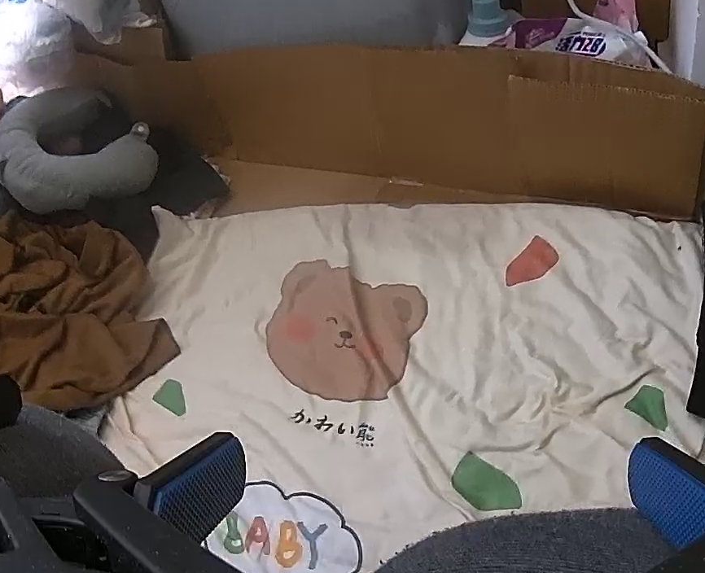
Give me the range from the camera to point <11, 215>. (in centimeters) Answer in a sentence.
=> Looking through the camera, point <11, 215> is about 83.0 centimeters away.
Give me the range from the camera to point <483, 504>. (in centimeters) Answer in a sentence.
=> Looking through the camera, point <483, 504> is about 55.4 centimeters away.
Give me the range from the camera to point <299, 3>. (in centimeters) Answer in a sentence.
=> Looking through the camera, point <299, 3> is about 73.9 centimeters away.
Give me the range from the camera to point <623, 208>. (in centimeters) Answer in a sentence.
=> Looking through the camera, point <623, 208> is about 73.0 centimeters away.
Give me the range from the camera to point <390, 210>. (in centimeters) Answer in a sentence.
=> Looking through the camera, point <390, 210> is about 83.1 centimeters away.
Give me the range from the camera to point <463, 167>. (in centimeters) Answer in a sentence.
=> Looking through the camera, point <463, 167> is about 79.3 centimeters away.
